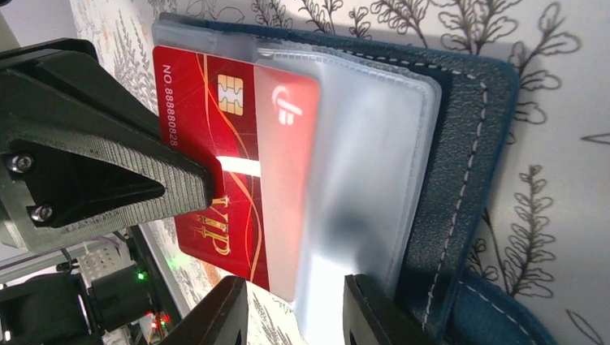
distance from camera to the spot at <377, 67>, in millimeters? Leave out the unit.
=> 73
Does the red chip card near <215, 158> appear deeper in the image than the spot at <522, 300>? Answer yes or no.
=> yes
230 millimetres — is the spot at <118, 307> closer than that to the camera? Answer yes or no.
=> no
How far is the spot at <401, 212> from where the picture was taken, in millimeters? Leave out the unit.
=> 78
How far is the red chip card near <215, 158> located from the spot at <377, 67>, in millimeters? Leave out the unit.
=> 62
